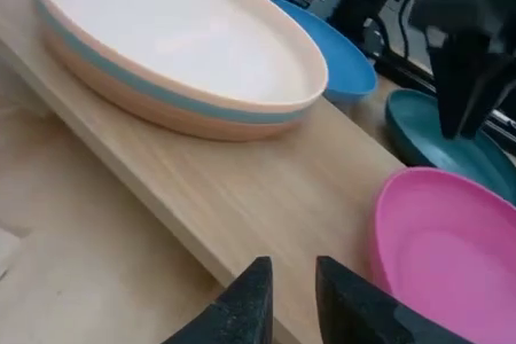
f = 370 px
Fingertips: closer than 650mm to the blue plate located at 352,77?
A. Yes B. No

A

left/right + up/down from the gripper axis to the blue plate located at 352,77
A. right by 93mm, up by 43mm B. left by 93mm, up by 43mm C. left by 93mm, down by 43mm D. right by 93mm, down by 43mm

A

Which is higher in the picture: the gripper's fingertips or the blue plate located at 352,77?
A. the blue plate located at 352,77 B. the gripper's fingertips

A

